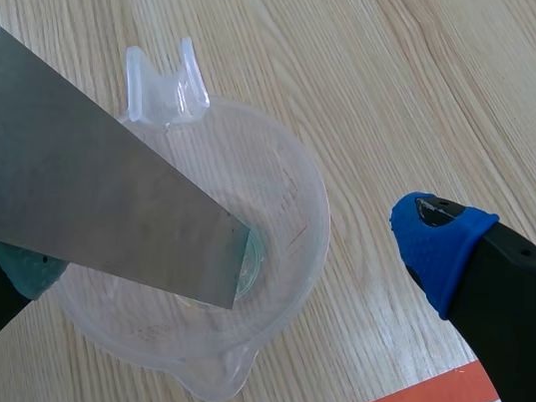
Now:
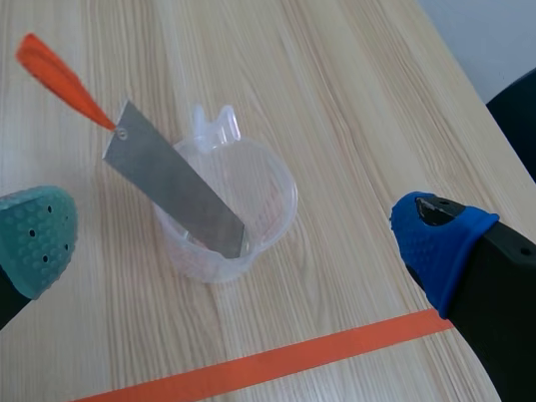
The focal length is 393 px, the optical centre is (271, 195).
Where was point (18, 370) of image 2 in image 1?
out of view
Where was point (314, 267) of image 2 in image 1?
[381, 274]
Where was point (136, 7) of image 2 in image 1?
out of view
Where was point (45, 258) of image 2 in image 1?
on the gripper
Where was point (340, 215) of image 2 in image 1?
[417, 178]
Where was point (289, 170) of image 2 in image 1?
[326, 115]
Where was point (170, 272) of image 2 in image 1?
[157, 314]
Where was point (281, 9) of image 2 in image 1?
out of view
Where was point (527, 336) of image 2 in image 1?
on the gripper
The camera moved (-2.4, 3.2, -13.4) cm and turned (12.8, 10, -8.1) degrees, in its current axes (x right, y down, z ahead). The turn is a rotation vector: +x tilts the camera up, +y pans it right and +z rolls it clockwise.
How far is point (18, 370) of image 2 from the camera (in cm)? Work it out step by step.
In image 1: out of view, so can't triangulate
Depth ≈ 25.0 cm
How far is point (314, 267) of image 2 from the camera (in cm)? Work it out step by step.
In image 1: (381, 274)
Lens distortion: small
Corrected for the turn = (381, 274) rotated by (-12.8, -10, 8.1) degrees = (296, 378)
Parallax in y = 378 − 267 = 111 px
Pixels from centre = 378 − 195 = 183 px
Depth = (focal length × move down − pixels from centre × move ahead) ÷ parallax = (393 × 3.2 − 183 × (-13.4)) ÷ 111 = (1257.6 − (-2452.2)) ÷ 111 = 3709.8 ÷ 111 = 33.4 cm
